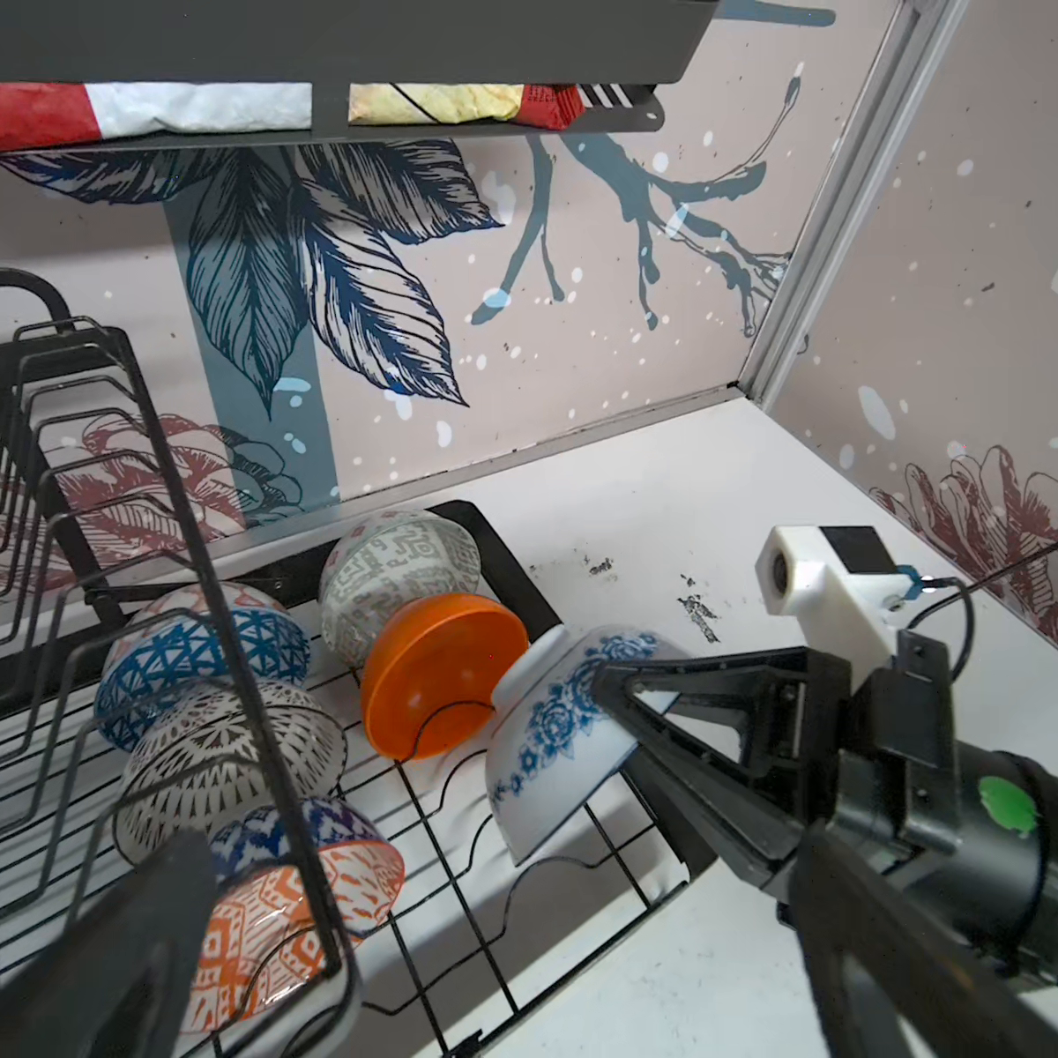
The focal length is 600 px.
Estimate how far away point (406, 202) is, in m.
0.449
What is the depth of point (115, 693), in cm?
31.1
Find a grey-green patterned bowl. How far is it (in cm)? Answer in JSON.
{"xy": [397, 577], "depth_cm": 45.6}
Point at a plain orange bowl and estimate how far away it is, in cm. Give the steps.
Position in the image: (441, 673)
Endpoints: (391, 759), (478, 595)
Span in the image = sqrt((478 - 391)**2 + (759 - 595)**2) = 186 px
Real span ~ 11.5 cm
Distance from the camera = focal length * real span / span in the image = 600 * 11.5 / 186 = 37.1 cm
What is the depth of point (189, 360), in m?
0.438
